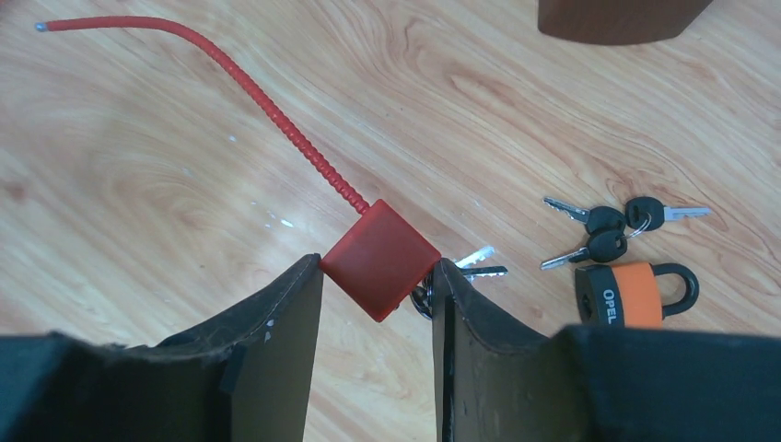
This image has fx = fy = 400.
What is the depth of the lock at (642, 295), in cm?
24.5
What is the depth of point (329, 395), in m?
0.265
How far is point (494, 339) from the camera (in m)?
0.071
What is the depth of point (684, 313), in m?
0.254
